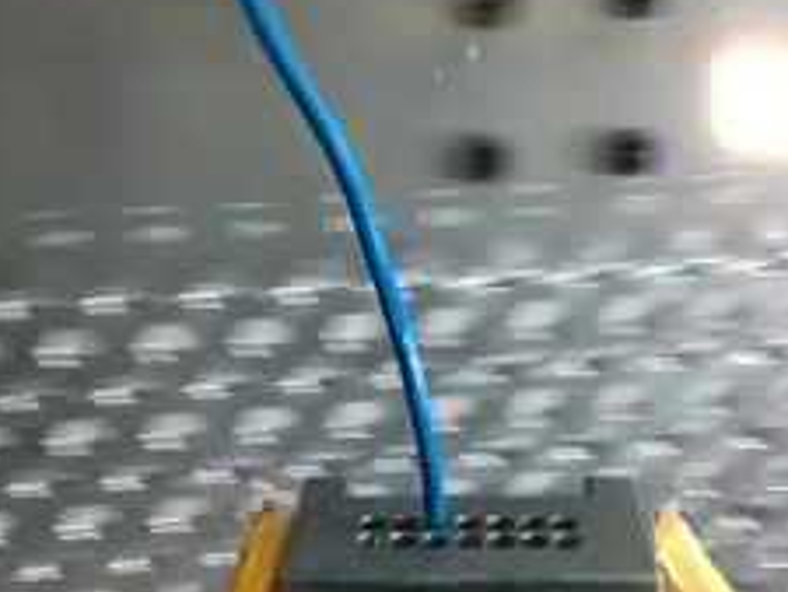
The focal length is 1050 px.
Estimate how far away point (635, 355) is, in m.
0.234
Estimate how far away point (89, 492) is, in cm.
23.5
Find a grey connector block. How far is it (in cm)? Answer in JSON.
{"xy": [523, 586], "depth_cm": 11.0}
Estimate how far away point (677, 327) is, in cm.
23.3
